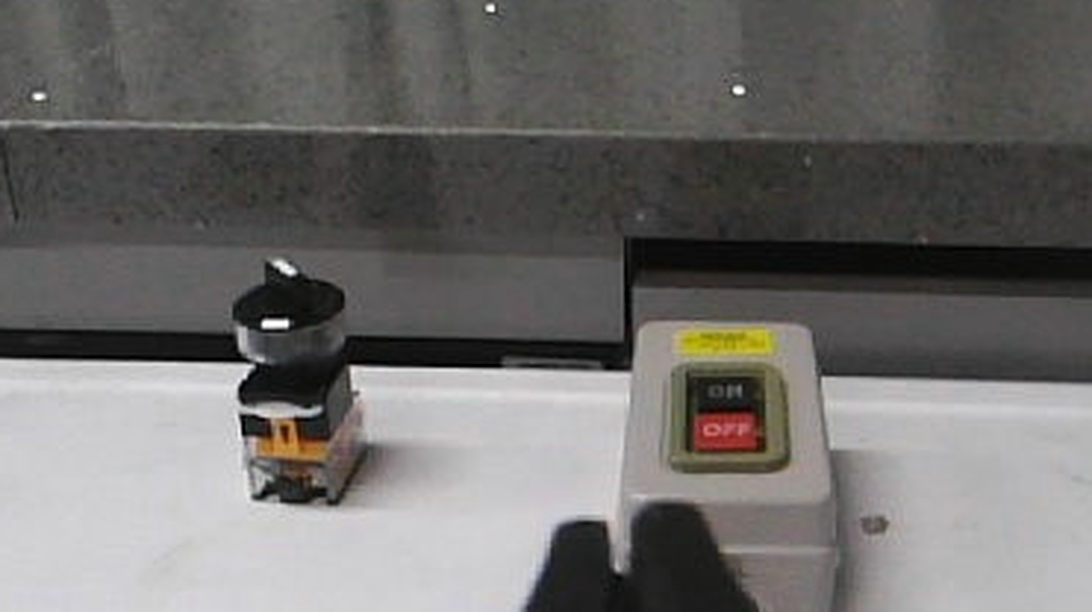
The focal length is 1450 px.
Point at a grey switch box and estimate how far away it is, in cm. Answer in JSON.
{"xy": [725, 431], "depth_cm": 40.7}
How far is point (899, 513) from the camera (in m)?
0.460
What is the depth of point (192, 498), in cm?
47.3
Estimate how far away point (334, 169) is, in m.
0.513
